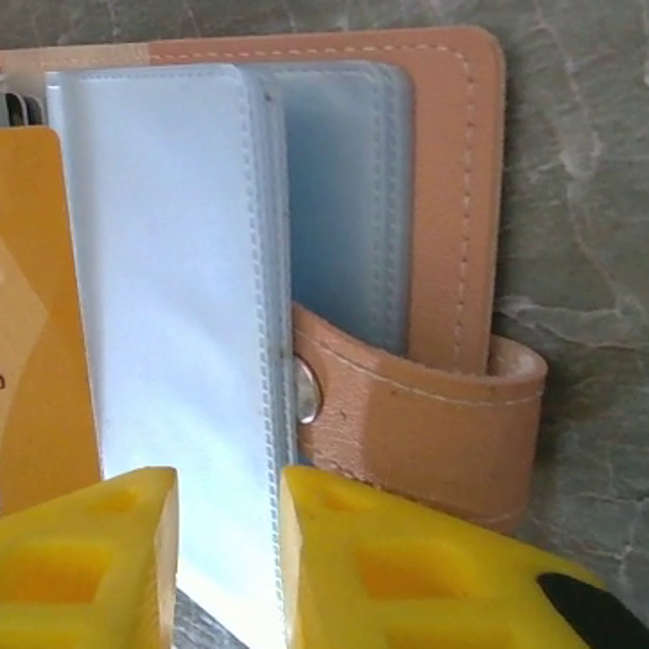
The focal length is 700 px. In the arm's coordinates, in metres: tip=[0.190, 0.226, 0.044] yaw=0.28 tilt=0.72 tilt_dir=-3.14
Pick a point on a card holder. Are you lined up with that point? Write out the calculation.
Card holder: pixel (463, 173)
Where the gripper would land if it went straight down: (274, 469)
Error right in the picture ≈ 0.017 m
Error up in the picture ≈ 0.042 m
Picture right, in the arm's axes = (cos(yaw), sin(yaw)) = (cos(0.28), sin(0.28)) = (0.961, 0.276)
Picture up, in the arm's axes = (-sin(yaw), cos(yaw)) = (-0.276, 0.961)
Move = error right × picture right + error up × picture up = 0.017 × (0.961, 0.276) + 0.042 × (-0.276, 0.961) = (0.005, 0.045) m
Goal = tip + move = (0.190, 0.226) + (0.005, 0.045) = (0.195, 0.271) m
Distance to move = √(0.005² + 0.045²) = 0.045 m
Lined up (within 0.02 m)? 0.045 ≥ 0.02, so no
